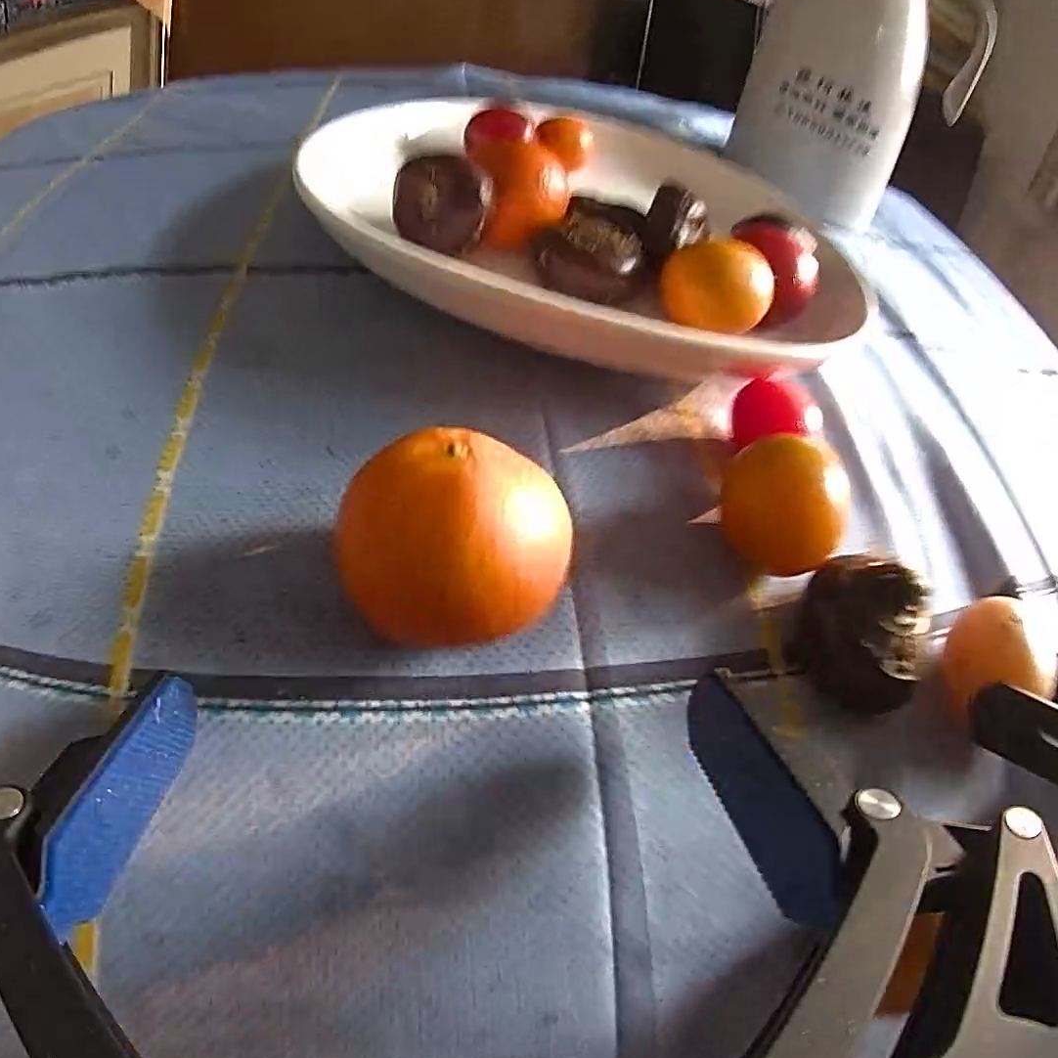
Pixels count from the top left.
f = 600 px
open gripper how much for the large orange at pixel <454, 537>? Tell me briefly.
=> About 4.6cm.
